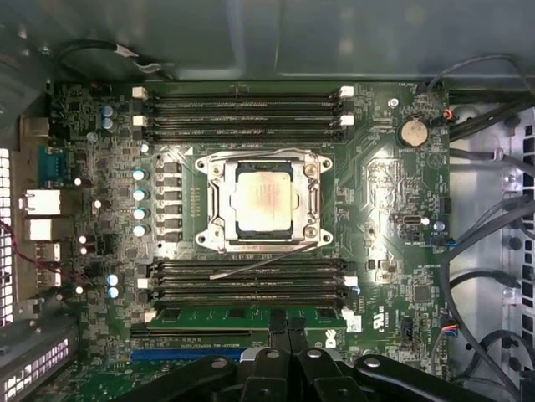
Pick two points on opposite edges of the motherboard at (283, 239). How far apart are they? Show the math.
True span ≈ 30.1 cm
Endpoints: (33, 242), (447, 238)
Span in pixels = √((447 - 33)² + (242 - 238)²) = 414 px
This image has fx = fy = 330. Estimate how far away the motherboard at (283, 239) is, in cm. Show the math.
Distance = focal length · true span / span in pixels = 330 · 30.1 / 414 = 24.0 cm
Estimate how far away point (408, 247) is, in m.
0.25
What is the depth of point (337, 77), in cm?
24.5
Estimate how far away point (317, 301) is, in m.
0.25
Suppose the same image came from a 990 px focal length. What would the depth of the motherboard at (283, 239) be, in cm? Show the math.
Distance = focal length · true span / span in pixels = 990 · 30.1 / 414 = 72.0 cm
